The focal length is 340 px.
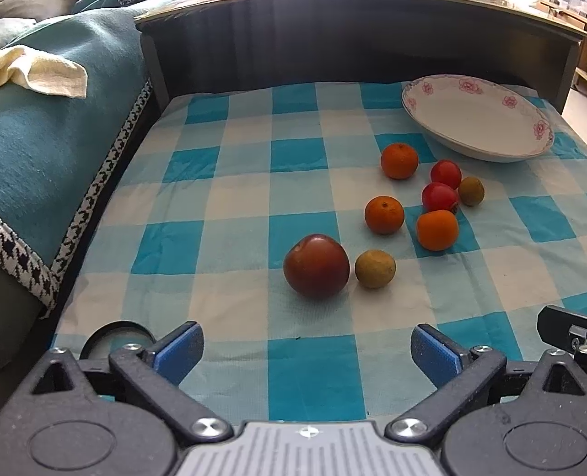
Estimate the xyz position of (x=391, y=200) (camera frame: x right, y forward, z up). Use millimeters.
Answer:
(75, 253, 29)

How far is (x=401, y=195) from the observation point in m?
0.29

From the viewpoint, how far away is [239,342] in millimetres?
209

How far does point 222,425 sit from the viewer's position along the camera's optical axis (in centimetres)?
6.1

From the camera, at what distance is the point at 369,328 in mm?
209

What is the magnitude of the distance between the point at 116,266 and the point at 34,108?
0.522 feet

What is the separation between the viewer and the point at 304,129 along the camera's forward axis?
366 millimetres

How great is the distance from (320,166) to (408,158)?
0.08 meters

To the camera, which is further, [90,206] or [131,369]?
[90,206]

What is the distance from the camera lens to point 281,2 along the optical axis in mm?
329

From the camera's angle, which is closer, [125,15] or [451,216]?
[451,216]

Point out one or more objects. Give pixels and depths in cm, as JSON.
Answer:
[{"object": "blue checked cloth", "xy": [305, 368], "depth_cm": 19.5}, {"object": "dark red apple", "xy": [316, 266], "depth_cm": 20.8}, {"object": "yellowish fruit", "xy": [374, 268], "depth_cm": 21.8}, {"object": "teal blanket", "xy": [31, 131], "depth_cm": 20.6}, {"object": "white flowered plate", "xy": [479, 122], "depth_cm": 34.1}, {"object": "round lens", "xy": [118, 334], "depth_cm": 20.8}]

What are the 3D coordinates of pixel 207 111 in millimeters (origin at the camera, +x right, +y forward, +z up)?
(-110, 404, 161)

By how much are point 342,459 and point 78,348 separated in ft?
0.75

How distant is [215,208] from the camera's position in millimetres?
294

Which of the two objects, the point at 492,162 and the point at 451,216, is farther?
the point at 492,162

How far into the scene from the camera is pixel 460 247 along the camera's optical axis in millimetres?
243

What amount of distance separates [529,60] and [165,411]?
56.1 centimetres
